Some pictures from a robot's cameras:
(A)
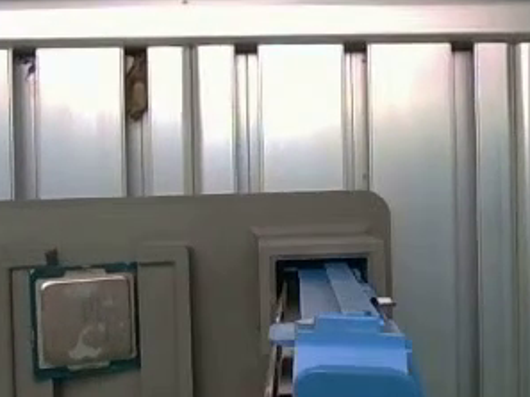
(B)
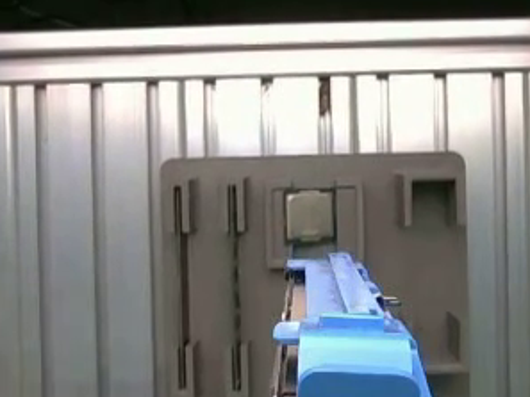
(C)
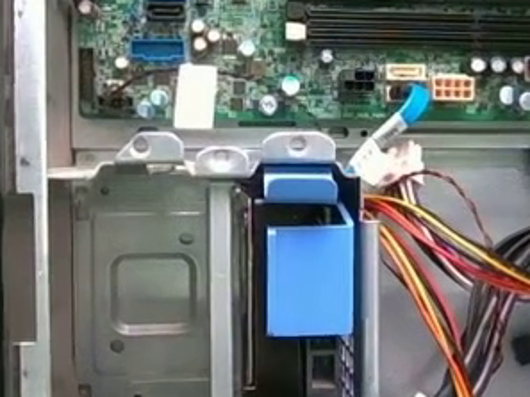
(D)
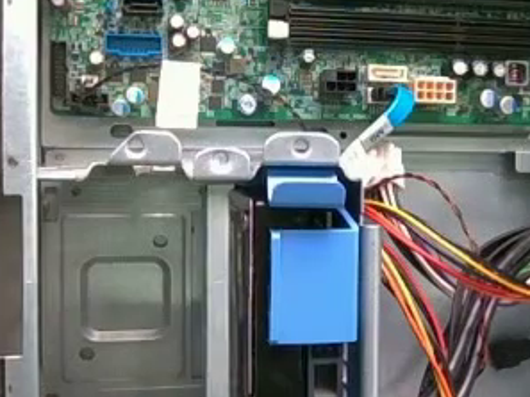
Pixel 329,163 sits 15.7 centimetres from the camera.
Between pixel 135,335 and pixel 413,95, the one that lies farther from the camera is pixel 135,335.
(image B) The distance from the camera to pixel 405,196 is 44.2 centimetres.
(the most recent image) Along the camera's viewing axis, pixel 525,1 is 30.3 centimetres out.
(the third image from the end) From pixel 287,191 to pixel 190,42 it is 12.6 centimetres.
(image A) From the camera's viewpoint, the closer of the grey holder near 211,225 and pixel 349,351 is pixel 349,351.
